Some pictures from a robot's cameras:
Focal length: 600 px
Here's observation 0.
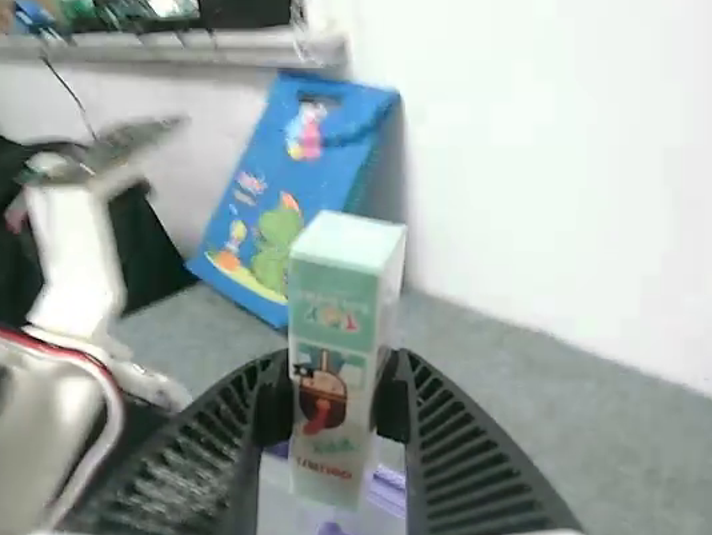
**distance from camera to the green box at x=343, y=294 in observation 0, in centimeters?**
About 10.9 cm

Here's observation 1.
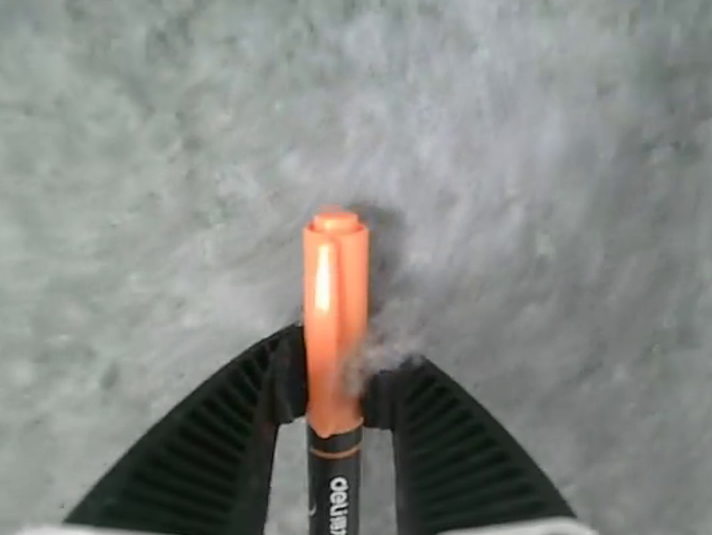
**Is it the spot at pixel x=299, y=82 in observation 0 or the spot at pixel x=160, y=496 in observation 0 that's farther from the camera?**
The spot at pixel x=299, y=82 in observation 0

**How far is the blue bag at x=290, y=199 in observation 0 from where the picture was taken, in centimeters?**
About 63.9 cm

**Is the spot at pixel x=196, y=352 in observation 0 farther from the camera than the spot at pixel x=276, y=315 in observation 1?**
Yes

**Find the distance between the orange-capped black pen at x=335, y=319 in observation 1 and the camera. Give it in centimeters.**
About 11.4 cm

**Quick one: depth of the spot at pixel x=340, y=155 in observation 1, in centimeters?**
About 12.0 cm

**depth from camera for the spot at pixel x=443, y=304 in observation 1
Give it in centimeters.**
About 13.5 cm

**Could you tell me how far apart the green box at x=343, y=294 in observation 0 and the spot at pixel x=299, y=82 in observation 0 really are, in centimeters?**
About 60.3 cm

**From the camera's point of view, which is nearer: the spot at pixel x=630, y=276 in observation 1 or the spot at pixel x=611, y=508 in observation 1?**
The spot at pixel x=630, y=276 in observation 1

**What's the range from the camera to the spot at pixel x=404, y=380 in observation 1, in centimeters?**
About 11.5 cm

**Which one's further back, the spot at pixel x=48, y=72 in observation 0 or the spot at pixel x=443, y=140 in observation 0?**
The spot at pixel x=48, y=72 in observation 0

